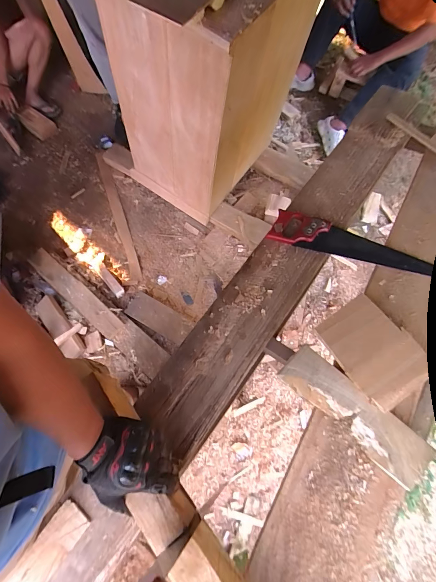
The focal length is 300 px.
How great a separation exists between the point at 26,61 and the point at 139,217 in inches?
50.79

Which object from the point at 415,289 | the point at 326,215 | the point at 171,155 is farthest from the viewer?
the point at 171,155

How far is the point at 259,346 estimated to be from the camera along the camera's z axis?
0.657m

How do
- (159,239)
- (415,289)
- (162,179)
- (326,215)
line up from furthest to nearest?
(159,239)
(162,179)
(326,215)
(415,289)

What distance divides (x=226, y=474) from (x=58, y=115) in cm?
217.8

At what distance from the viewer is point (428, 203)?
2.478 ft

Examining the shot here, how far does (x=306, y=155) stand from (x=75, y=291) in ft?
4.519

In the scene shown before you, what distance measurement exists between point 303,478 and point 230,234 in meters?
1.110

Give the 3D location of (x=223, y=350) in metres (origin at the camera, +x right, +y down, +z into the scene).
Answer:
(0.011, 0.130, 0.656)

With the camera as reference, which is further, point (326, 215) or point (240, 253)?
point (240, 253)

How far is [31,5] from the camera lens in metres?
1.683

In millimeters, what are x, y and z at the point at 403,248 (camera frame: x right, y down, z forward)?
(452, -105, 728)

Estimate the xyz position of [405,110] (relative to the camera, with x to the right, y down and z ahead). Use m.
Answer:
(0.546, -0.525, 0.866)

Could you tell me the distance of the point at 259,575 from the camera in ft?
1.679

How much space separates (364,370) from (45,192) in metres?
1.788

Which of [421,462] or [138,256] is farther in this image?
[138,256]

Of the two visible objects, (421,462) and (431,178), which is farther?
(431,178)

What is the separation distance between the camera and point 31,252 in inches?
56.42

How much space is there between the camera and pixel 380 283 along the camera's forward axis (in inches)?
27.04

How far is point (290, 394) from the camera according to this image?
132.7cm

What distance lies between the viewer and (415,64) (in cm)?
162.4

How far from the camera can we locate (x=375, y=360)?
0.586 meters

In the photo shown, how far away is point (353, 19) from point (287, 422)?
6.357 ft
